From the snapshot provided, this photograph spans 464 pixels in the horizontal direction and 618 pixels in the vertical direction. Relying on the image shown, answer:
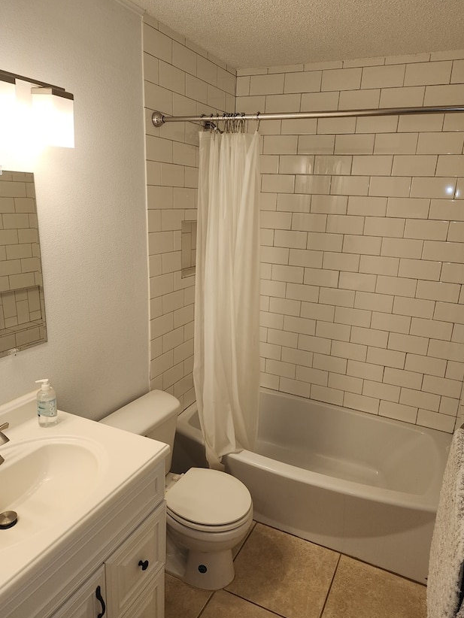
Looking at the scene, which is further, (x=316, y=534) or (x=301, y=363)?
(x=301, y=363)

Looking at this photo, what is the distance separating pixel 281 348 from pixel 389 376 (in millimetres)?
707

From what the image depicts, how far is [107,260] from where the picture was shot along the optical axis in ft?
6.18

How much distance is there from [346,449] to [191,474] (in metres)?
1.20

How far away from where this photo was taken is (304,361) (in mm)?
2916

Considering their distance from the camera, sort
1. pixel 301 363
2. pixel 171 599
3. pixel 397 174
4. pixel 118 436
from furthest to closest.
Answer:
pixel 301 363
pixel 397 174
pixel 171 599
pixel 118 436

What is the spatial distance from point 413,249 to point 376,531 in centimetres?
149

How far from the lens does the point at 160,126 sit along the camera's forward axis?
2.08m

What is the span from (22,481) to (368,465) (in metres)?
2.11

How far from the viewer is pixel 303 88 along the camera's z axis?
259 centimetres

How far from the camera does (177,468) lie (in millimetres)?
2563

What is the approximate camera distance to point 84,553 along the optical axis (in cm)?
115

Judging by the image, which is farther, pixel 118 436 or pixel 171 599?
pixel 171 599

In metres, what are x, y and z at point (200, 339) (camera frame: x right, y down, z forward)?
(-0.16, 0.16, 2.24)

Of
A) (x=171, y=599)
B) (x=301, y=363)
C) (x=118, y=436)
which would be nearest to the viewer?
(x=118, y=436)

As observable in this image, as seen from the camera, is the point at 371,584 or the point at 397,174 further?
the point at 397,174

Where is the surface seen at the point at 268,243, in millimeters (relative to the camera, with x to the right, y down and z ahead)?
(242, -432, 2877)

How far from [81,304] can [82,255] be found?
0.65ft

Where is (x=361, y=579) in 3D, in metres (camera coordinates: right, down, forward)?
(0.61, 1.28, 2.07)

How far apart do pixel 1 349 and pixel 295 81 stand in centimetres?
219

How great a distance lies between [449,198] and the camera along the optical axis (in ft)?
7.72

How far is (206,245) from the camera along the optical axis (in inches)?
84.3

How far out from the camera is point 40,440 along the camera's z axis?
4.76 feet
